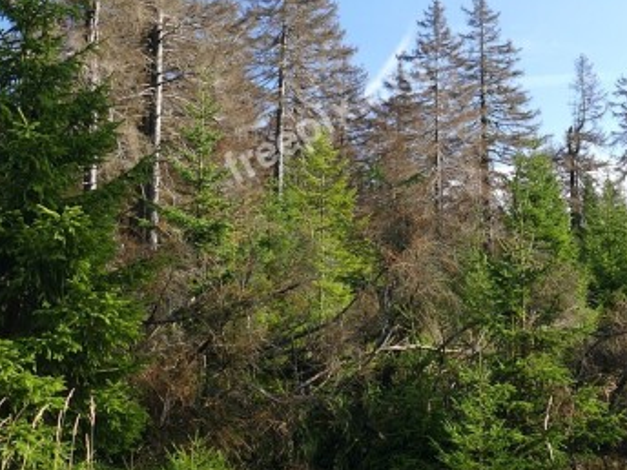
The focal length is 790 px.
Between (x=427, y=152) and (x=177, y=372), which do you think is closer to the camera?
(x=177, y=372)

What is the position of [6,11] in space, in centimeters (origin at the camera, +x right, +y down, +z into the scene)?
(-306, -224, 795)

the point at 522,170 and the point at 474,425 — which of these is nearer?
the point at 474,425

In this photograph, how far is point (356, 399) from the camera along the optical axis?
9.81 meters

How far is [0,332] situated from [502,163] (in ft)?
77.9

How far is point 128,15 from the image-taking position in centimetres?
1492

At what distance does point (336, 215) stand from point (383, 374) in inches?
376

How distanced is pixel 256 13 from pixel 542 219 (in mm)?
13425

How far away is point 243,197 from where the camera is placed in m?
14.4

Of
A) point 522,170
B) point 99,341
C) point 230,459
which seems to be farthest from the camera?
point 522,170

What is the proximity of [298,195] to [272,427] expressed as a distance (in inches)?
393

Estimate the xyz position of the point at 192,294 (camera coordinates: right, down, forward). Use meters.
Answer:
(-1.55, 0.74, 10.39)

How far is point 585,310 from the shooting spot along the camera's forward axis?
9.95 meters

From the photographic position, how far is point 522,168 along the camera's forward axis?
706 inches

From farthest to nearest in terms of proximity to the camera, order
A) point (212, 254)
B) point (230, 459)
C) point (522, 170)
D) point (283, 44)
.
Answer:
point (283, 44)
point (522, 170)
point (212, 254)
point (230, 459)

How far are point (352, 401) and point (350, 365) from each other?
1.42 ft

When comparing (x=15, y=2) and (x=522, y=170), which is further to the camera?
(x=522, y=170)

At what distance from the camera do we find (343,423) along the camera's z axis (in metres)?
9.62

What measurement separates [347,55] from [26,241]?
71.1 ft

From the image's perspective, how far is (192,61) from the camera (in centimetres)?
1818

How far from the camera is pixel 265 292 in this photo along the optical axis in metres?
10.3

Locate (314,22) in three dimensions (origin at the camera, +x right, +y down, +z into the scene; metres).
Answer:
(0.05, -7.26, 26.39)

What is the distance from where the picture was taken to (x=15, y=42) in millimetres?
7965
